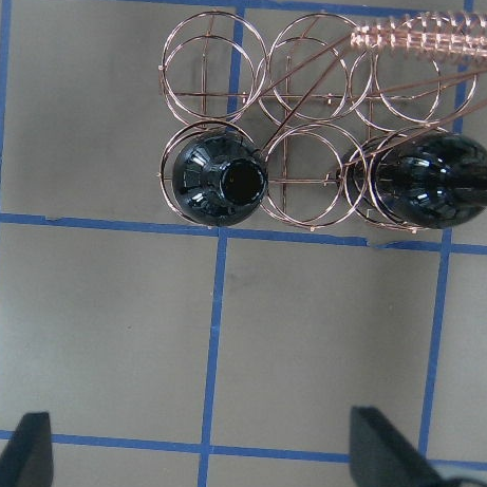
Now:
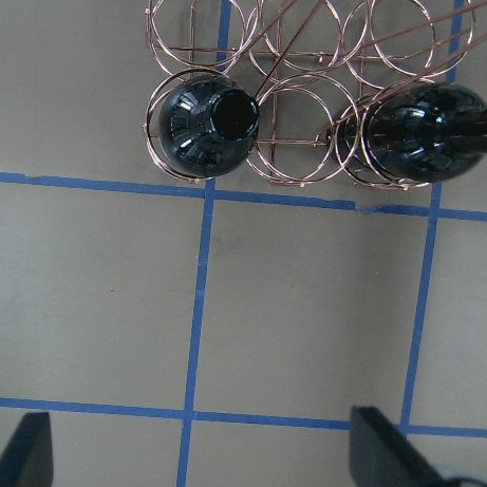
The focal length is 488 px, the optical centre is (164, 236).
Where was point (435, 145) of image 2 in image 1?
[439, 194]
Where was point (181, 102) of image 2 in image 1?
[194, 157]
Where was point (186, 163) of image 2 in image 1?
[198, 213]
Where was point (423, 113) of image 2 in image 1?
[427, 163]
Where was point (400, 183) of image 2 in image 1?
[409, 226]
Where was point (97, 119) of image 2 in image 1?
[114, 163]
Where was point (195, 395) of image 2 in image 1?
[212, 429]
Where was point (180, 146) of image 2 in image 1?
[192, 198]
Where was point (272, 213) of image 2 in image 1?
[284, 250]
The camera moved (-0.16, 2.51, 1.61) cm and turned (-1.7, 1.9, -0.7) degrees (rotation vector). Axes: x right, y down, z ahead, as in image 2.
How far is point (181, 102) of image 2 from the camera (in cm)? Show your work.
Same point in image 1: (194, 157)
Lens distortion: small
Without the rotation = (194, 157) rotated by (1.7, -1.9, 0.7) degrees = (179, 142)
Shift in y = 142 − 102 = 40 px
Pixels from centre = 142 − 236 = -94 px
Depth = (focal length × move down − pixels from centre × move ahead) ÷ shift = (488 × 2.51 − (-94) × 1.61) ÷ 40 = (1224.88 − (-151.34)) ÷ 40 = 1376.22 ÷ 40 = 34.4 cm
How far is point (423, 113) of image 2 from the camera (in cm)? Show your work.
Same point in image 1: (427, 163)
Lens distortion: small
Without the rotation = (427, 163) rotated by (1.7, -1.9, 0.7) degrees = (409, 153)
Shift in y = 153 − 113 = 40 px
Pixels from centre = 153 − 236 = -83 px
Depth = (focal length × move down − pixels from centre × move ahead) ÷ shift = (488 × 2.51 − (-83) × 1.61) ÷ 40 = (1224.88 − (-133.63)) ÷ 40 = 1358.51 ÷ 40 = 34.0 cm
